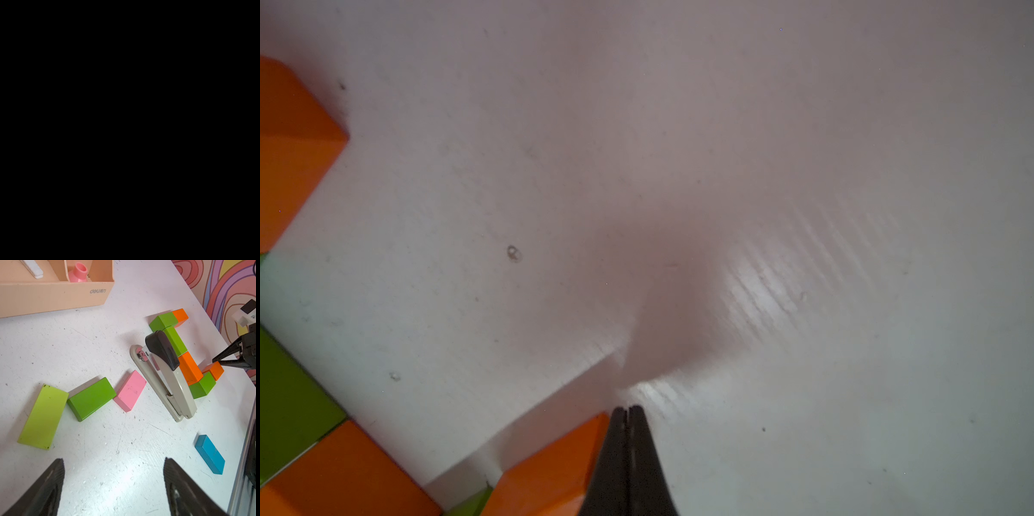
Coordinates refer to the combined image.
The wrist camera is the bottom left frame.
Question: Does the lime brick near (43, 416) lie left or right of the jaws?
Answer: left

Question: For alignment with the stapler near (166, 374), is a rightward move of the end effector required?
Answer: yep

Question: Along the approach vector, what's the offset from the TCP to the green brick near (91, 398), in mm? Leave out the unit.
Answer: 89

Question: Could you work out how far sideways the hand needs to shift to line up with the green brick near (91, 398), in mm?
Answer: left by 26

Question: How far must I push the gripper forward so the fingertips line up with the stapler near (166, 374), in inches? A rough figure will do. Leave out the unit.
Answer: 6

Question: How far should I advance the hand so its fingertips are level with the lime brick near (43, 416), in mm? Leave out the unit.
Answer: 55

